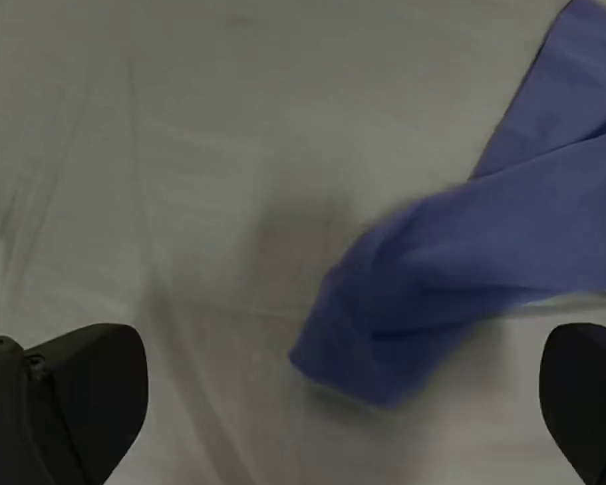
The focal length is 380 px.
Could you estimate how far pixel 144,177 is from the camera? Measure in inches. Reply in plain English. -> The depth is 7.4 inches.
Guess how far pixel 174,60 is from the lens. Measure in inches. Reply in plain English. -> About 8.8 inches.
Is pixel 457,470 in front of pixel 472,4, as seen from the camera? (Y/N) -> Y
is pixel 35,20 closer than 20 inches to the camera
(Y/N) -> Y
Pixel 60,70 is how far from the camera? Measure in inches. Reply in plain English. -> The camera is 9.1 inches from pixel 60,70.
